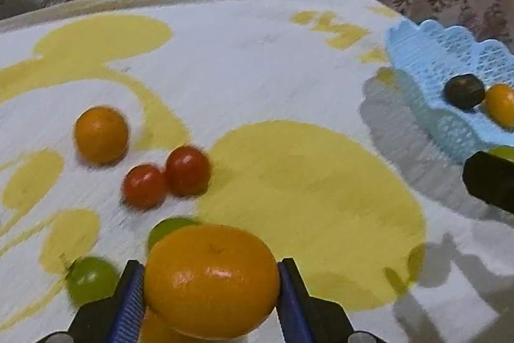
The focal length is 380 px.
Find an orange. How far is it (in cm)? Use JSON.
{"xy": [213, 282], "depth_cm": 10.3}
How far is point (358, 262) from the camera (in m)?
0.201
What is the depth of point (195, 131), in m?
0.281
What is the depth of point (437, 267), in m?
0.193
